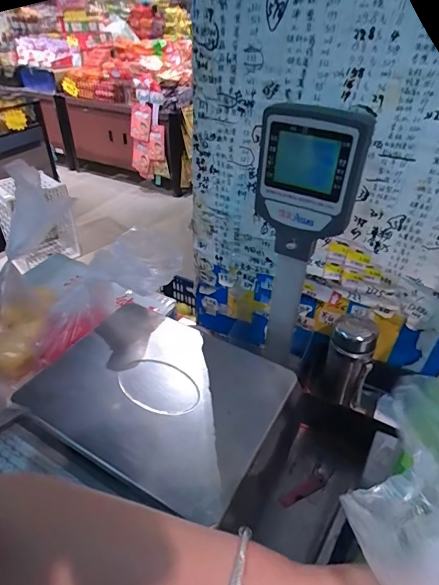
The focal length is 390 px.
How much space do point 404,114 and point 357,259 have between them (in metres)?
0.215

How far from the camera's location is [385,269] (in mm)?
611

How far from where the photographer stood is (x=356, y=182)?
1.505 feet

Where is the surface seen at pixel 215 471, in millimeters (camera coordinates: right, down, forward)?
(-5, 215, 471)

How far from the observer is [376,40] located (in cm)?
46.8

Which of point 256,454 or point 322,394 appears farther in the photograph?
point 322,394

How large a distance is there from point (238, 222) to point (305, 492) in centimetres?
45.7

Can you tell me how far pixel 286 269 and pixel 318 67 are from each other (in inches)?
10.52

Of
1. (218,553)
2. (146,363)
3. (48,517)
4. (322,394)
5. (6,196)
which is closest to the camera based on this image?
(218,553)

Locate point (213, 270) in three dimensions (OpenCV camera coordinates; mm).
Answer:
(-11, -43, 783)

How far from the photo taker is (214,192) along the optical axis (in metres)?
0.683

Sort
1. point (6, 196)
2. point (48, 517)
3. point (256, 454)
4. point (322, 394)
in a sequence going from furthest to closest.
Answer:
point (6, 196) → point (322, 394) → point (256, 454) → point (48, 517)

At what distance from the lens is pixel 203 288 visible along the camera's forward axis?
32.68 inches

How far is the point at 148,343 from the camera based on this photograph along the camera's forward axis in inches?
25.01

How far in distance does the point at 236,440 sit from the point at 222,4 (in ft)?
1.903

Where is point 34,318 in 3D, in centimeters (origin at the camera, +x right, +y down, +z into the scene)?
(-37.7, 5.3, 79.8)

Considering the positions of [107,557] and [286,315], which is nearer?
[107,557]

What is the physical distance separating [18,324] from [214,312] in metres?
0.395

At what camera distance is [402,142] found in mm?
515

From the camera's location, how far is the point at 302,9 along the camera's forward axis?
0.481 meters

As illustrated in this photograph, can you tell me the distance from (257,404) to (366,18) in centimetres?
50.5

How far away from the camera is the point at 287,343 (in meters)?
0.648

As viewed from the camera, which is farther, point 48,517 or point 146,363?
point 146,363
